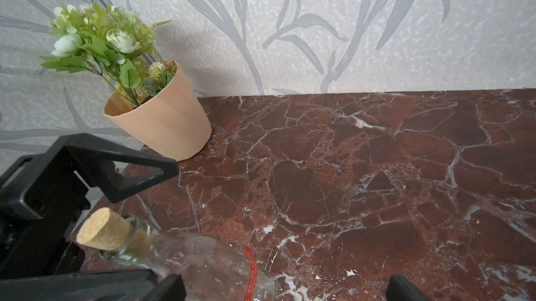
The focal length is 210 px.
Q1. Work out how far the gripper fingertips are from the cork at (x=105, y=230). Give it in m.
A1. Roughly 0.114 m.

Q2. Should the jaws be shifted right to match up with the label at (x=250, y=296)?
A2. No.

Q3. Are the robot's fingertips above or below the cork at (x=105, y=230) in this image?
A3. Below.

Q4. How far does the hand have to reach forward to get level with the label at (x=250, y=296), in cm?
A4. Roughly 7.7 cm.

